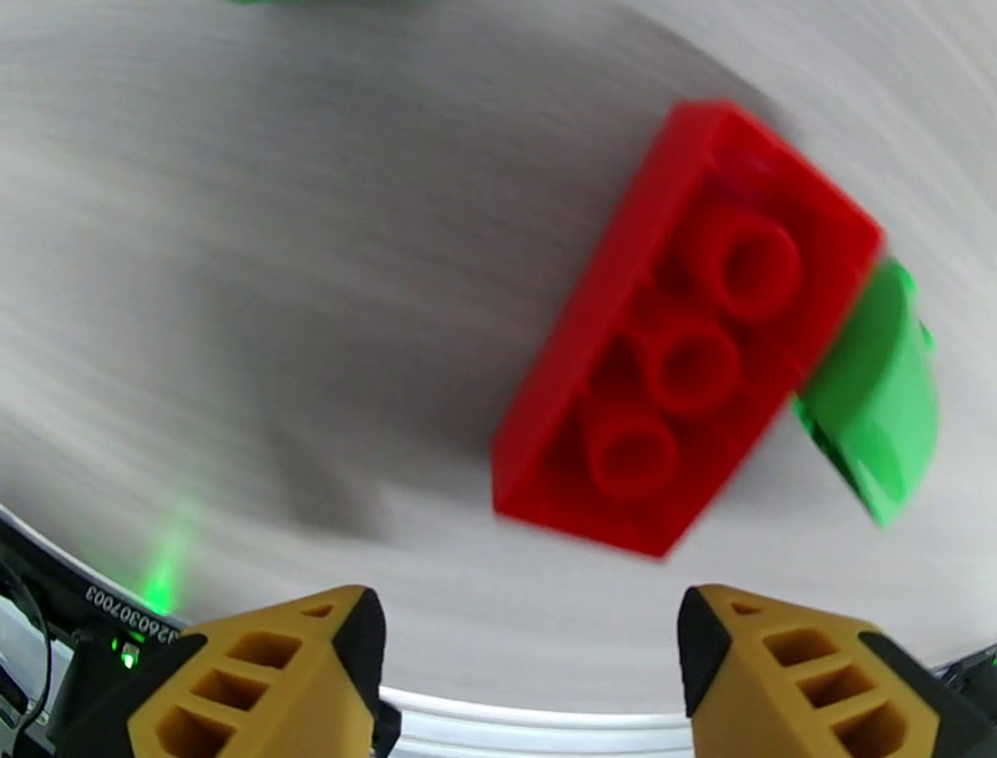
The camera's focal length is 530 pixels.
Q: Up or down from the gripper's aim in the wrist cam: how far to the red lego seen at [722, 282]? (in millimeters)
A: up: 65 millimetres
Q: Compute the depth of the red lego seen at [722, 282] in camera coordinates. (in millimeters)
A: approx. 62 millimetres
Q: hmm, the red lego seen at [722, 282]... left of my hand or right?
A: right
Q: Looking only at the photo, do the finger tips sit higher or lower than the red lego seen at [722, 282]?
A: lower
